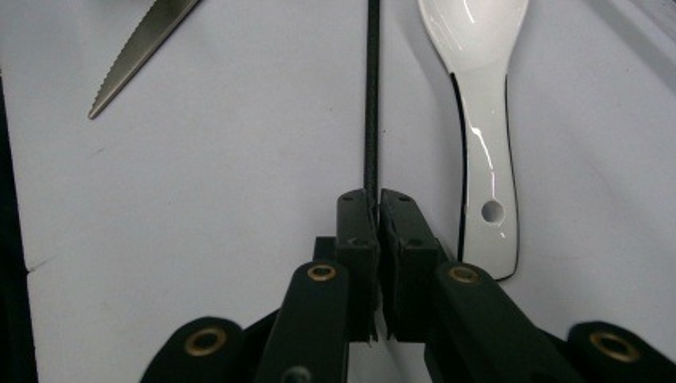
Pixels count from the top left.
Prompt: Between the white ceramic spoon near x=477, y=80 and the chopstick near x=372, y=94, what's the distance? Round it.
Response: Roughly 4 centimetres.

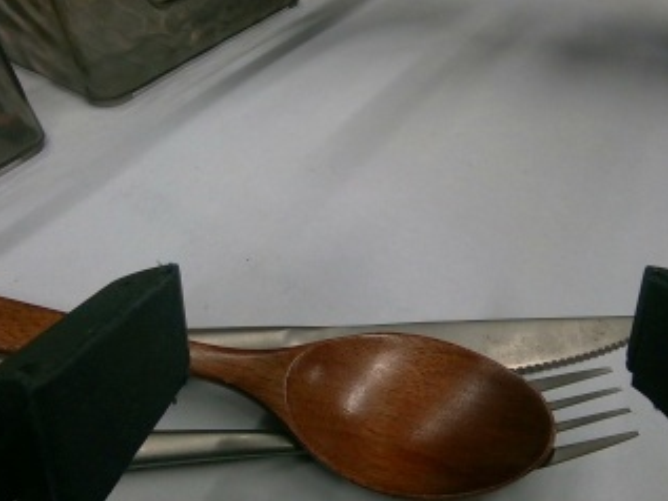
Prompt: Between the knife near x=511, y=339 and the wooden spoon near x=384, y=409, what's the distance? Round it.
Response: Roughly 5 centimetres.

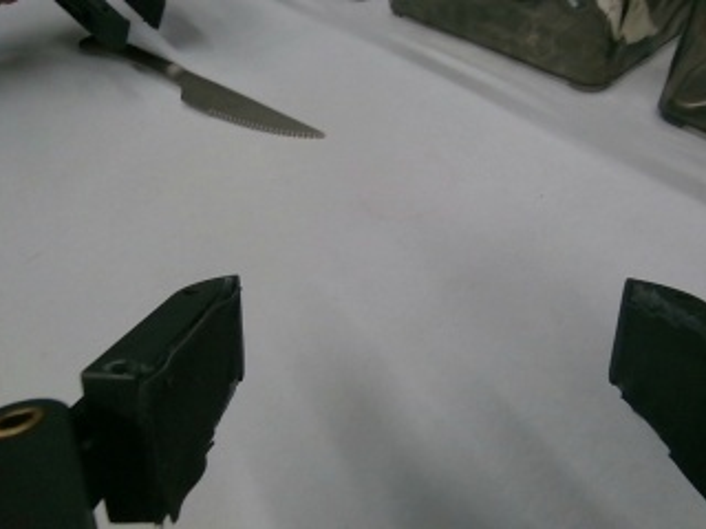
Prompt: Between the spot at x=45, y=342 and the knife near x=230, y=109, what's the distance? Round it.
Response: Roughly 14 centimetres.

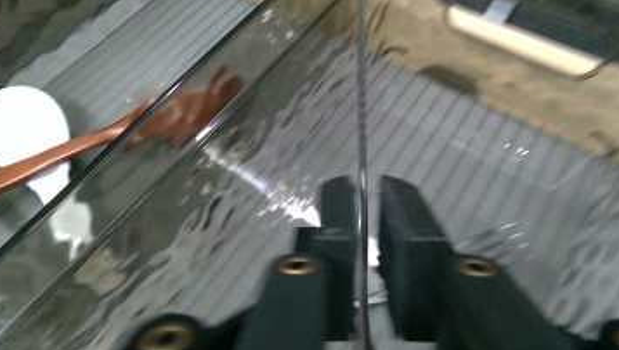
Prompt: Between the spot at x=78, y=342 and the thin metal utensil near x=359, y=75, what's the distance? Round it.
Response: Roughly 21 centimetres.

